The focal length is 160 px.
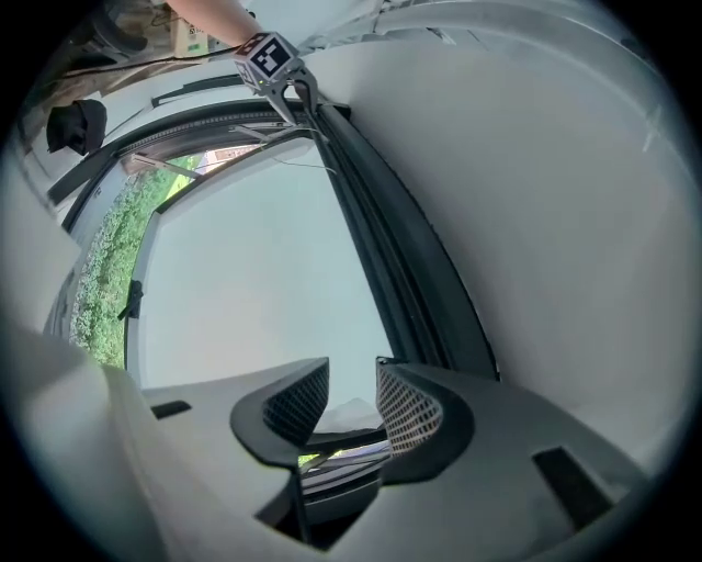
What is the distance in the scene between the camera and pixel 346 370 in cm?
25.0

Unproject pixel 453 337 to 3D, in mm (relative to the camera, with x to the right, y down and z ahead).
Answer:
(114, 67, 162)

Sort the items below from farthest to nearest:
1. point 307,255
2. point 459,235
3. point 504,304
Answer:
point 307,255 → point 459,235 → point 504,304

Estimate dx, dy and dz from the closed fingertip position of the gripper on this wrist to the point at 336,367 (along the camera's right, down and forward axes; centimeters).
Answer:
(-1.8, 9.4, 14.6)

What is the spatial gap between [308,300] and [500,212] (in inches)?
13.30

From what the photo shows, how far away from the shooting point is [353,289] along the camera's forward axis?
30.1cm

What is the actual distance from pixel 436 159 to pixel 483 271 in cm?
21.6

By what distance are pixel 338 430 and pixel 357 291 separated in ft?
0.74

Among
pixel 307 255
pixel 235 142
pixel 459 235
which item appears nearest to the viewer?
pixel 459 235

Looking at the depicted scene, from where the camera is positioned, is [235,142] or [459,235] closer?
[459,235]

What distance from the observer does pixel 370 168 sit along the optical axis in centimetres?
25.7

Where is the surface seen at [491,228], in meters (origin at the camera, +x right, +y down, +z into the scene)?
(0.204, -0.071, 0.193)

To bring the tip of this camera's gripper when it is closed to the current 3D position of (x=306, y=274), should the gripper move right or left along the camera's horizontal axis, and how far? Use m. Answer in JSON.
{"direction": "left", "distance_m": 0.080}

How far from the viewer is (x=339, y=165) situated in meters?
0.28

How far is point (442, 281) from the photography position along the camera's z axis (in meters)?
0.18

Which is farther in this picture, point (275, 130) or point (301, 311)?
point (275, 130)

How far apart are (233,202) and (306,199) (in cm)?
24.6

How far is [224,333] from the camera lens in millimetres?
279

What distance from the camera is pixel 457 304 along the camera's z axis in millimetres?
173

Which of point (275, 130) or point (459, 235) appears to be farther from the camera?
point (275, 130)

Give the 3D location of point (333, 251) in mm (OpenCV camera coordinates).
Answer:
(-35, -52, 330)

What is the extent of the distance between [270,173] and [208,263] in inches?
12.85

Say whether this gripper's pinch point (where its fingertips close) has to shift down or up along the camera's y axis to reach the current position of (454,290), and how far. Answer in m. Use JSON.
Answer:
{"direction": "up", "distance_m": 0.038}

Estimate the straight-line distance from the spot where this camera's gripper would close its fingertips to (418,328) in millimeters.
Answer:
111

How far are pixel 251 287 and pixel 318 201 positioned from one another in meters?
0.25

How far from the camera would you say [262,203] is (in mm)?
397

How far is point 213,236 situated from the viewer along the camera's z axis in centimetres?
37.2
